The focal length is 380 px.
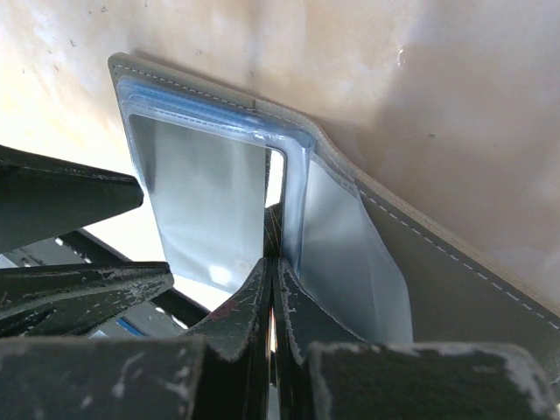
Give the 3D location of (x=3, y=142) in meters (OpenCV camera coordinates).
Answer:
(-0.179, -0.044, 0.245)

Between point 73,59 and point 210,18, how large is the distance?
3.11 inches

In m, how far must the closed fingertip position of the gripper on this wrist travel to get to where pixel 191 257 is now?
0.044

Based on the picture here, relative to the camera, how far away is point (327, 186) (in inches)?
4.25

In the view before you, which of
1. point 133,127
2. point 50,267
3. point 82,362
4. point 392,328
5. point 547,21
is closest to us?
point 82,362

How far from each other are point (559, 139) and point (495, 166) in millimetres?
13

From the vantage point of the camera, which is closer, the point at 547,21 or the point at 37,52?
the point at 547,21

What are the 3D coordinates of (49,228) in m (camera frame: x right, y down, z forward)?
(-0.080, 0.007, 0.131)

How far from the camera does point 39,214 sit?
0.405 ft

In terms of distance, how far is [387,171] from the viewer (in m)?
0.103

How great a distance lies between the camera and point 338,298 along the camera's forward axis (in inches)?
4.96

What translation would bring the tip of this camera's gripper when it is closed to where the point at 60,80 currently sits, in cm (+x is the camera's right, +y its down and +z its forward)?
(-9.4, -7.9, 1.8)

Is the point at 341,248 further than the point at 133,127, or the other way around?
the point at 133,127

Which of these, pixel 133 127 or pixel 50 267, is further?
pixel 133 127

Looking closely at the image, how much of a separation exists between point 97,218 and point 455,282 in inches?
4.77

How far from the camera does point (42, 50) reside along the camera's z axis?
0.529 ft

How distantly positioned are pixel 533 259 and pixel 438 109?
0.046m

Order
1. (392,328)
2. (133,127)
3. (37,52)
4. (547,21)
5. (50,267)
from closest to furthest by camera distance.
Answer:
(547,21)
(50,267)
(392,328)
(133,127)
(37,52)

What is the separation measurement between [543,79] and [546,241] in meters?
0.040

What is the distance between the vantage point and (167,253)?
180 mm

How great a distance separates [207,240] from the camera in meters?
0.155

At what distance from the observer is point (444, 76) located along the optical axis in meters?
0.082

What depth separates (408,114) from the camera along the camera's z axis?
0.299ft

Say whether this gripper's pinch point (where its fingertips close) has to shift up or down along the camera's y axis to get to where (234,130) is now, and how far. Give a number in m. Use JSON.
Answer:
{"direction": "up", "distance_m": 0.045}

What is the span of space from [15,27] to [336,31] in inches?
5.95

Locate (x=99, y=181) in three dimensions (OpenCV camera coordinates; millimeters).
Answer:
(-59, -9, 125)

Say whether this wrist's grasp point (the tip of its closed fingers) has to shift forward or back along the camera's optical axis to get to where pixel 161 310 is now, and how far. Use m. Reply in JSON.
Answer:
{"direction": "forward", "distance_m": 0.112}
